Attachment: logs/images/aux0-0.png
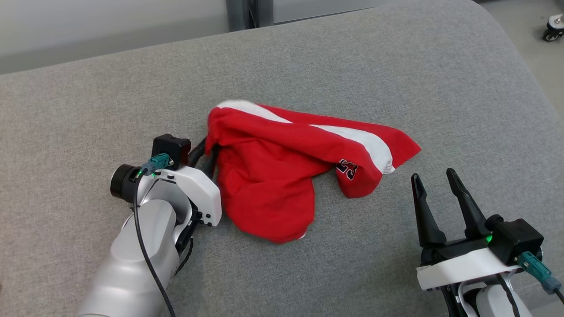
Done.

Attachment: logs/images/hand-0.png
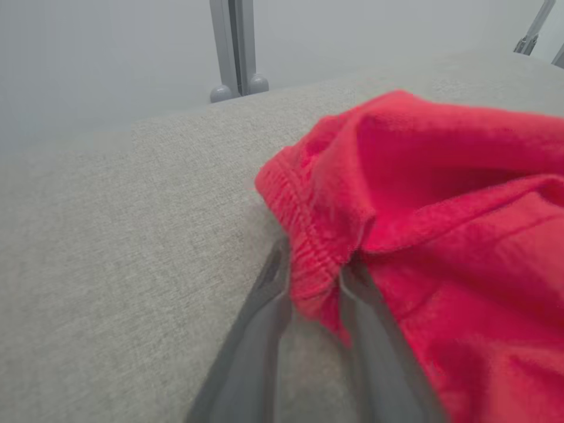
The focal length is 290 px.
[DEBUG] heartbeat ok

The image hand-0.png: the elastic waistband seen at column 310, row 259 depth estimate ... 9.1 cm.
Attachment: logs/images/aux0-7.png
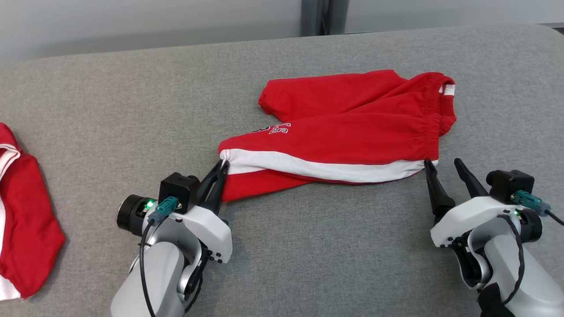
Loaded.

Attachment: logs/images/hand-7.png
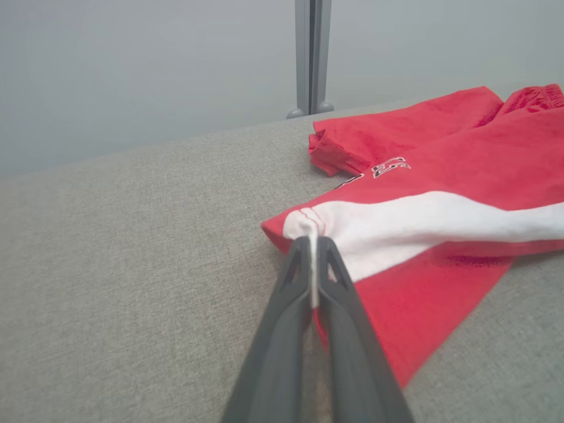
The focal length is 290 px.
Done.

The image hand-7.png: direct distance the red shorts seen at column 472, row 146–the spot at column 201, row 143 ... 23.2 cm.
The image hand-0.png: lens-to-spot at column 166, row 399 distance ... 9.6 cm.
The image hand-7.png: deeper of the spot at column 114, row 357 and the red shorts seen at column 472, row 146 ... The red shorts seen at column 472, row 146.
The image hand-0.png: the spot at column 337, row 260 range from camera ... 8.6 cm.
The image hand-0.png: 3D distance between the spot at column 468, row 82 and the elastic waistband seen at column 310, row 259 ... 32.2 cm.
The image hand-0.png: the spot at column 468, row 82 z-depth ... 29.5 cm.
